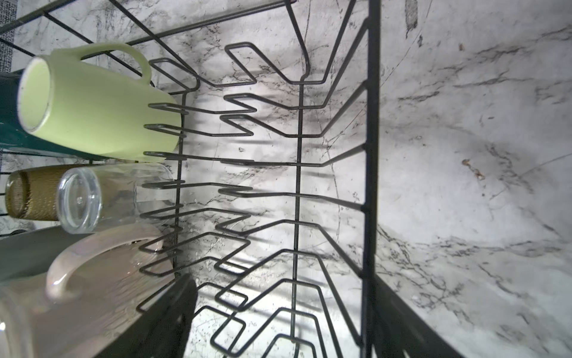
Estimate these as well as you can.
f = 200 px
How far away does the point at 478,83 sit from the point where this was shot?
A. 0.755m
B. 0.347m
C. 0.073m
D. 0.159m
D

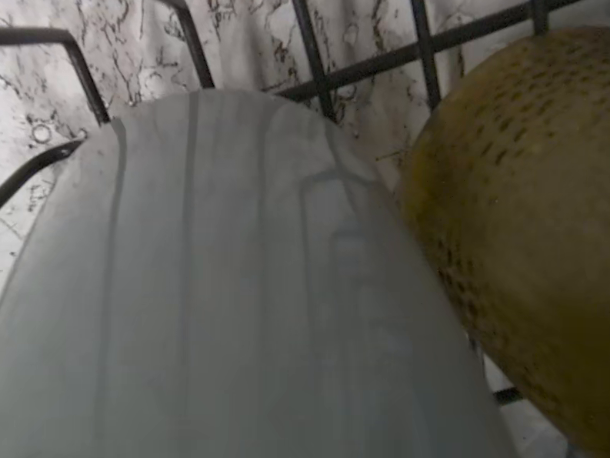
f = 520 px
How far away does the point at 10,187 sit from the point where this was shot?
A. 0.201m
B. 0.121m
B

